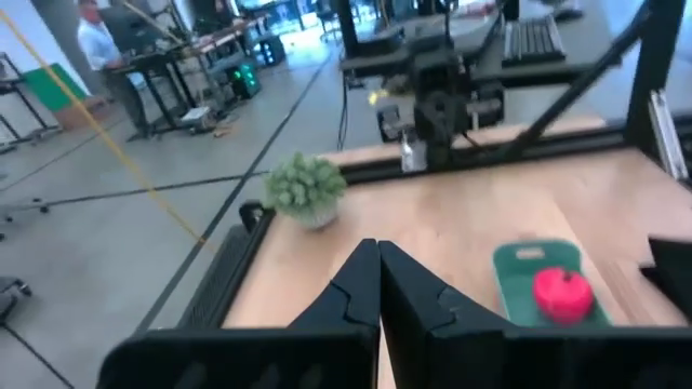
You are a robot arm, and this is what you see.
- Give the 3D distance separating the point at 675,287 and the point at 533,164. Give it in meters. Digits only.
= 0.35
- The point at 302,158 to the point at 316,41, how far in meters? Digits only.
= 5.81
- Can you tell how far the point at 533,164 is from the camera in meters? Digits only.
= 0.69
